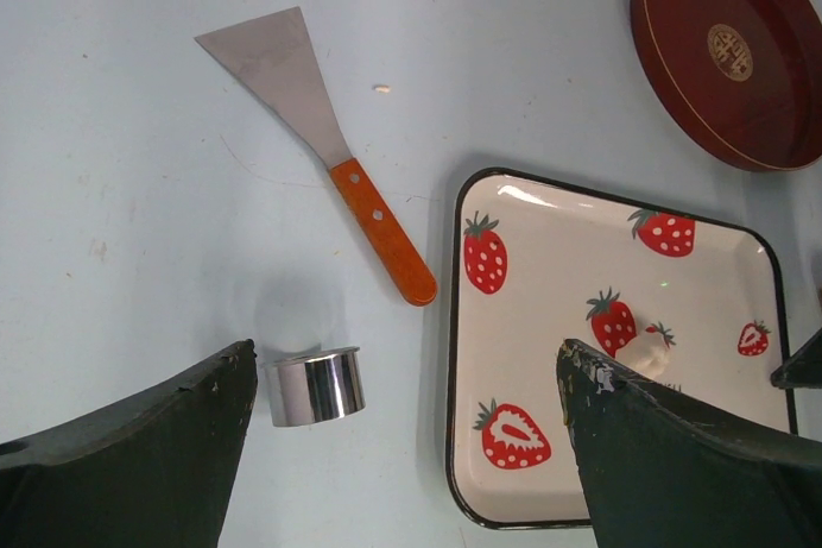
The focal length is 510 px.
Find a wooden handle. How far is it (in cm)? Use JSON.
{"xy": [402, 260], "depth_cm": 36.0}
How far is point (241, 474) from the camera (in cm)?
30.6
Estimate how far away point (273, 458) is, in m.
0.314
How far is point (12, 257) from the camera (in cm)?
28.6
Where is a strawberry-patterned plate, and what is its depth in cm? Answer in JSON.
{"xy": [615, 272], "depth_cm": 44.3}
